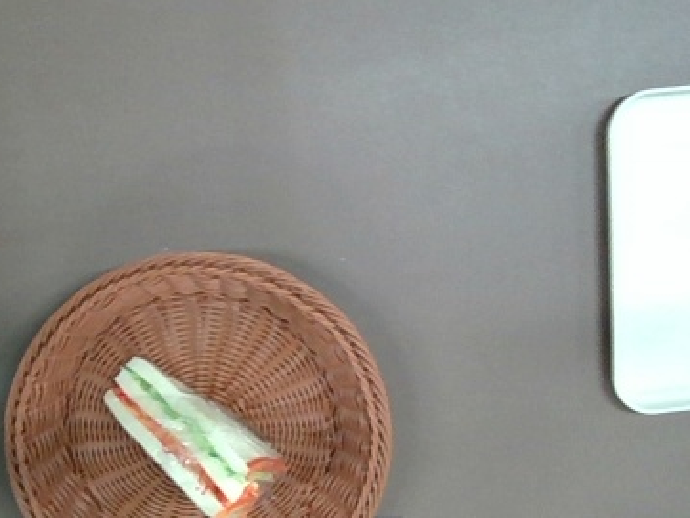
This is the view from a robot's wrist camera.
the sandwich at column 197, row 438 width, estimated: 60 millimeters.
